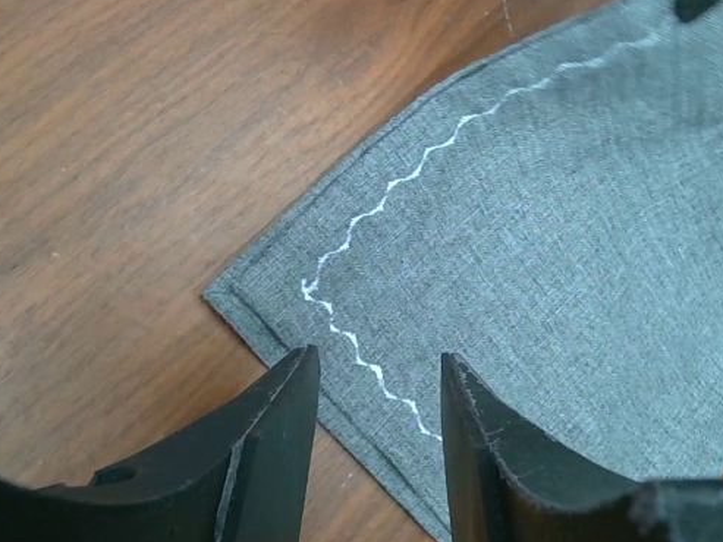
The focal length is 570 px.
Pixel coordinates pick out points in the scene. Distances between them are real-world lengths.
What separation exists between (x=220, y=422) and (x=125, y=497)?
3.7 centimetres

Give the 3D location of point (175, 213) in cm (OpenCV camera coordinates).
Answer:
(-6.7, -2.1, 21.3)

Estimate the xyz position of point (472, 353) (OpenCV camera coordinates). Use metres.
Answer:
(0.049, 0.037, 0.250)

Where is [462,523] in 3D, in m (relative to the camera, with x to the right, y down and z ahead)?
(0.017, 0.042, 0.093)

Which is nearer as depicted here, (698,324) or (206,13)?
(206,13)

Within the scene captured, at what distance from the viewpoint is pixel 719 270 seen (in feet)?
0.997

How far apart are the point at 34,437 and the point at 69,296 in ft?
0.152

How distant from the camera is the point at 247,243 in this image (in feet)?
0.727

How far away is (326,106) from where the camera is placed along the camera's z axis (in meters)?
0.237

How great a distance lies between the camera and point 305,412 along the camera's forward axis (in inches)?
5.02

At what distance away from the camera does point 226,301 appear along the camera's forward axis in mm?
216

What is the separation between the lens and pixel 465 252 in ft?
0.833

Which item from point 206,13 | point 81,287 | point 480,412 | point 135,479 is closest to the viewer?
point 135,479

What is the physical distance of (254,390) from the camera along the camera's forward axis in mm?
114

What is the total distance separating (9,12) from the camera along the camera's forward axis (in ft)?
0.657

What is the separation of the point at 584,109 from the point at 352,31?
11.8cm

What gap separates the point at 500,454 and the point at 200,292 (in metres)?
0.156

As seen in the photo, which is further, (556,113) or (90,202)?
(556,113)

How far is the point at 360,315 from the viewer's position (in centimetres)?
23.4

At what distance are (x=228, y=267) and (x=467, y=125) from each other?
0.400ft

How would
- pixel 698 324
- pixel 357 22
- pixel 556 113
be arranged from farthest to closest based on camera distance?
1. pixel 698 324
2. pixel 556 113
3. pixel 357 22

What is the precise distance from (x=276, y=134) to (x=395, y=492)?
15.2 cm
